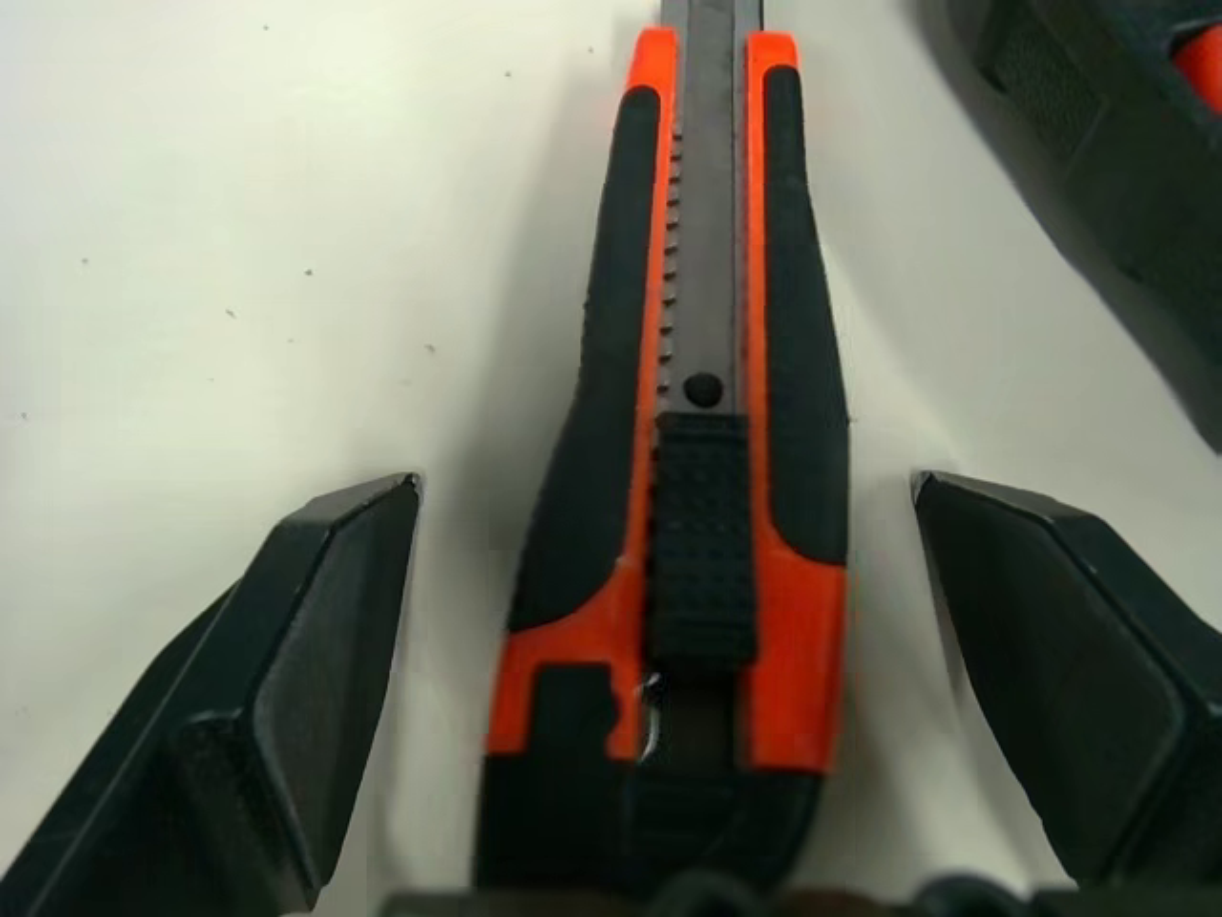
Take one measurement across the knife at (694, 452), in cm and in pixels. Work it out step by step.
Actual span ≈ 3.1 cm
Edge pixels: (560, 437), (846, 469)
Span in the image = √((846 − 560)² + (469 − 437)²) = 288 px
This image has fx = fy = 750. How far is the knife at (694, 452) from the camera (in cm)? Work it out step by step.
Distance from the camera = focal length × actual span / span in the image = 750 × 3.1 / 288 = 8.1 cm
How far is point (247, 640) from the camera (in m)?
0.063
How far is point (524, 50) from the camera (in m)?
0.135
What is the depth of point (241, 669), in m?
0.061
